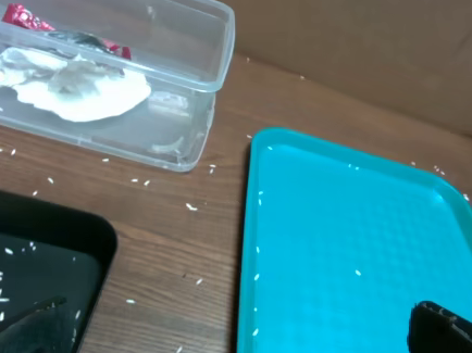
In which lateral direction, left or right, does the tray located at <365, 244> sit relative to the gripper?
Right.
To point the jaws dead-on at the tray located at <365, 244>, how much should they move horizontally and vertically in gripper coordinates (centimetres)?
Right by 13.1 cm and down by 14.3 cm.
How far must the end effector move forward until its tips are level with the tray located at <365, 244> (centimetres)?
Roughly 24.0 cm.
